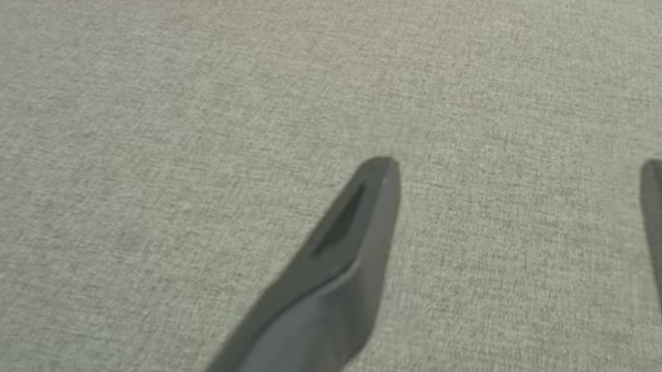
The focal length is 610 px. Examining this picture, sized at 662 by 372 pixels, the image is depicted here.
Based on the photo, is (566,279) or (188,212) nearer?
(566,279)

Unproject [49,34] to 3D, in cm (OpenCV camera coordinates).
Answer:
(-11.7, -6.6, 29.4)

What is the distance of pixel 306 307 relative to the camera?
7.9cm

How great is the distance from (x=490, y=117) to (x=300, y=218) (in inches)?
3.30

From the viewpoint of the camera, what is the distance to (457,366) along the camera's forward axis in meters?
0.17

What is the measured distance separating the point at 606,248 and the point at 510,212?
3.5 centimetres

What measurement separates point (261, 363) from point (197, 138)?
6.84 inches

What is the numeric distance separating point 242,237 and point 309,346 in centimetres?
13.4

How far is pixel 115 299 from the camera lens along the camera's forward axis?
199 millimetres

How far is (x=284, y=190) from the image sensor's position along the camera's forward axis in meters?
0.22

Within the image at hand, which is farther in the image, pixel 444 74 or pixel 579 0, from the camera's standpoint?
pixel 579 0

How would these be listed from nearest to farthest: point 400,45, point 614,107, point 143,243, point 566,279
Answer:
point 566,279 → point 143,243 → point 614,107 → point 400,45

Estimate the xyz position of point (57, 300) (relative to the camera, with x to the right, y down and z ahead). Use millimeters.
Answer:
(-76, 32, 201)

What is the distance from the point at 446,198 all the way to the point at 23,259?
0.13 metres

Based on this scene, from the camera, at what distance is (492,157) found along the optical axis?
0.723 feet

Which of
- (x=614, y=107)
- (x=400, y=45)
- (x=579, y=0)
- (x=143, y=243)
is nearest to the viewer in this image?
(x=143, y=243)

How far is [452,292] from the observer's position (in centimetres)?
18.6

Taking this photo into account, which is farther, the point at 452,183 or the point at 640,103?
the point at 640,103

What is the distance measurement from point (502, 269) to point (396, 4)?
15.9cm

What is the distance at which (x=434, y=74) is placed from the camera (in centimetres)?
25.5

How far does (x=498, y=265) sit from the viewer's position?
190mm

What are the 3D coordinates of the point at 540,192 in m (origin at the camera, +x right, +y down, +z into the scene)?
(0.073, 0.003, 0.207)

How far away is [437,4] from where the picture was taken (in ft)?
0.96
